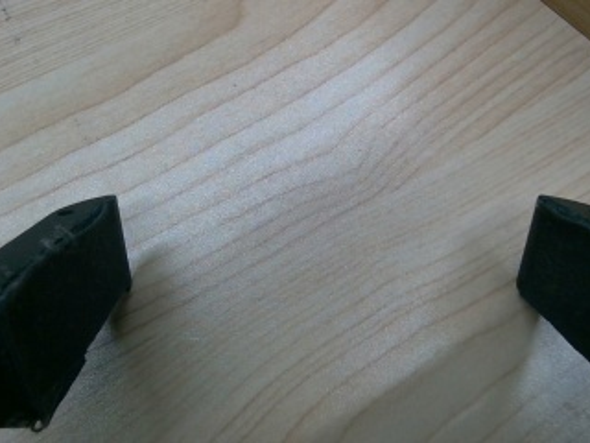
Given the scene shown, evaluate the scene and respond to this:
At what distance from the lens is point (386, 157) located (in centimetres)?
10.7

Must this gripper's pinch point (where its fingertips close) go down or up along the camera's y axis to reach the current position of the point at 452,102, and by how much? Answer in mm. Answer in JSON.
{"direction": "up", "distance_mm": 29}

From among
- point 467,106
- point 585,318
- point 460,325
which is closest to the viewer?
point 585,318

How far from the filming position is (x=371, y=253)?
0.320 feet

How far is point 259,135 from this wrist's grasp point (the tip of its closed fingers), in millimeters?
24

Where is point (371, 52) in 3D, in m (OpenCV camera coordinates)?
(0.023, -0.051, 0.121)

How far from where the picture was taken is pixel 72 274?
0.065 metres

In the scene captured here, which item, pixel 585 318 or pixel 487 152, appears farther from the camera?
pixel 487 152

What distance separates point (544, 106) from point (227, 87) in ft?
0.299

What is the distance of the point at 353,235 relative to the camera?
3.90 inches

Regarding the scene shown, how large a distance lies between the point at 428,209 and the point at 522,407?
4.8 cm

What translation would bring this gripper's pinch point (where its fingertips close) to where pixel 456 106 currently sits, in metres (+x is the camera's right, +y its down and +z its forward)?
(0.041, -0.028, 0.006)

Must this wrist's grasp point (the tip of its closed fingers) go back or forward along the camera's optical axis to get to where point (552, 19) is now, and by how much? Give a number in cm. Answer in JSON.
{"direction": "forward", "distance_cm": 1.9}

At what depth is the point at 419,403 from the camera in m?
0.085

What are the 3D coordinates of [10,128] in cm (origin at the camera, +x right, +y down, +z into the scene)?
(-7.9, -2.6, 11.0)

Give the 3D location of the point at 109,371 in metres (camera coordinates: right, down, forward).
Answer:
(-0.041, 0.033, 0.087)

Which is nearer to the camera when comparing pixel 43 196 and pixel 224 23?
pixel 43 196

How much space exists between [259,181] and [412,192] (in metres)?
0.040

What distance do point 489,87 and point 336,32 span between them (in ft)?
0.160

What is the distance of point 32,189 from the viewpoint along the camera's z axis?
0.339ft

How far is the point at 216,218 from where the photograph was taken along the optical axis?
0.331 ft

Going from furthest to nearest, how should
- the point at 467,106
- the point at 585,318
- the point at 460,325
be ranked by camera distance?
the point at 467,106, the point at 460,325, the point at 585,318

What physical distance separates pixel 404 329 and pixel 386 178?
3.9 centimetres

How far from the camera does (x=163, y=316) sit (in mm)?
92

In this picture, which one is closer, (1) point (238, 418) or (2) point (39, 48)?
(1) point (238, 418)

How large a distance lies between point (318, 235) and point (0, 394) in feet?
0.220

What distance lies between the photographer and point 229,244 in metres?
0.098
